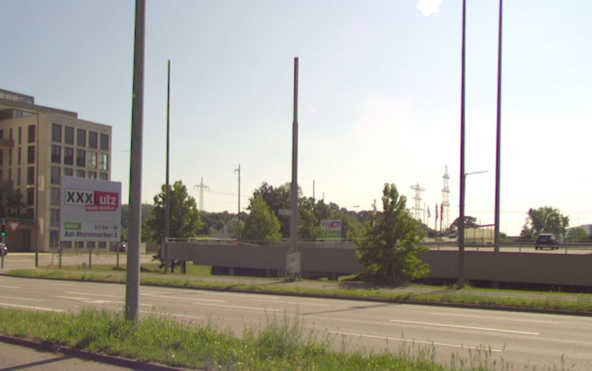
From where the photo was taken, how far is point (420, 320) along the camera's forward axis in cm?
1395

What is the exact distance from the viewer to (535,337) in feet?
35.9

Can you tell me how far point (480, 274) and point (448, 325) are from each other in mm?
16725

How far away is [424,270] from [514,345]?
1614 centimetres

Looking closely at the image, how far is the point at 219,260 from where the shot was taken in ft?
120

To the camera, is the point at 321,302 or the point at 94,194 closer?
the point at 321,302

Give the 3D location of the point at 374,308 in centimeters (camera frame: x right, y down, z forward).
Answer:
(217, 336, 1748)

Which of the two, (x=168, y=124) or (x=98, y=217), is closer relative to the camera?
(x=168, y=124)

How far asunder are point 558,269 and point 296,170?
38.6 feet

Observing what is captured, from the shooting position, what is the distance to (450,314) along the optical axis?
623 inches

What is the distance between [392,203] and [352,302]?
7.90 meters

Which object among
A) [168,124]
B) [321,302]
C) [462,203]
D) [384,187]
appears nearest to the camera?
[321,302]

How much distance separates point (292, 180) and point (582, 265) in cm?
1247

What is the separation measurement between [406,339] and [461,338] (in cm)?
112

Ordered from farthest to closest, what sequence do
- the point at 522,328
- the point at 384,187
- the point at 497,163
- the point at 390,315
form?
the point at 497,163
the point at 384,187
the point at 390,315
the point at 522,328

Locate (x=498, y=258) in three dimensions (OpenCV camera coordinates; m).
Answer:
(8.91, 3.19, 28.44)

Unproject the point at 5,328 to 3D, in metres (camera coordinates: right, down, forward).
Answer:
(-4.39, 2.08, 8.77)

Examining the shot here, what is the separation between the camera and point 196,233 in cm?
5608

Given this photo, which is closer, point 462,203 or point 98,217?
point 462,203

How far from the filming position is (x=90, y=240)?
40.9 metres

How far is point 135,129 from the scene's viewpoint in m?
8.30

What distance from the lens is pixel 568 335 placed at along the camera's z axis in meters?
11.7

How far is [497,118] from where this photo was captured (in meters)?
29.3
